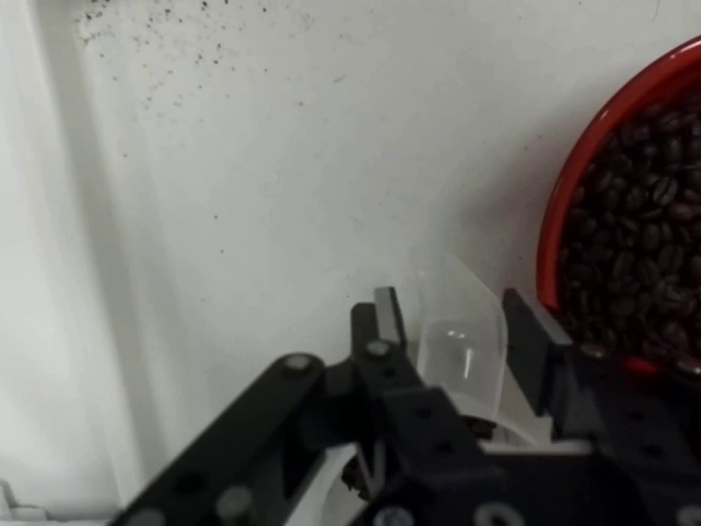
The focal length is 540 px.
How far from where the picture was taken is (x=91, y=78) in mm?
223

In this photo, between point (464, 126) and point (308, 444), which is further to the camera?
point (464, 126)

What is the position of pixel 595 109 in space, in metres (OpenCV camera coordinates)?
(0.106, -0.067, 0.233)

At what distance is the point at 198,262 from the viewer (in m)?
0.241

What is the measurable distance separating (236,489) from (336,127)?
17.3cm

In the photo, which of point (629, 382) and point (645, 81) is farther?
point (645, 81)

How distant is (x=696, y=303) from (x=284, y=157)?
189 mm

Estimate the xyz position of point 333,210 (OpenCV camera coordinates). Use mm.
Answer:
(-8, -24, 238)

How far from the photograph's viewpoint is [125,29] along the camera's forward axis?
0.720 ft

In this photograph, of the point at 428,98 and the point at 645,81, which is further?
the point at 428,98

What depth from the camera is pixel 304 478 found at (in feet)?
0.388

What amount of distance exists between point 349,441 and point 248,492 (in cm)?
3.8

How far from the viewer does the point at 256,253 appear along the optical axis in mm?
241

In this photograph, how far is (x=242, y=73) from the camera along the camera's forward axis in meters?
0.225

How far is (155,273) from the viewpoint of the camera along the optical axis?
0.791 ft

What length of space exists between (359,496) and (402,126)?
0.161 meters

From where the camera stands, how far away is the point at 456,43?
22.6 cm

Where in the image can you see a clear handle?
(468, 343)
